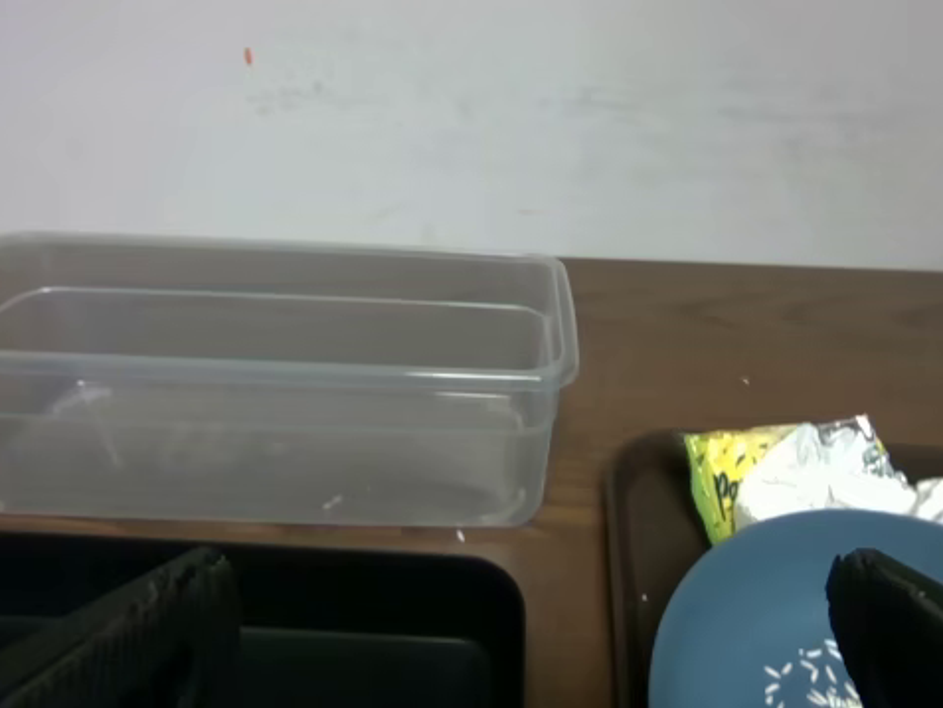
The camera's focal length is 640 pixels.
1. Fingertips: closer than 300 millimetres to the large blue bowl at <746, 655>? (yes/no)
yes
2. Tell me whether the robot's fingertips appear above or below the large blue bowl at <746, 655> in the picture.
above
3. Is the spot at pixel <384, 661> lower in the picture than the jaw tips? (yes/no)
yes
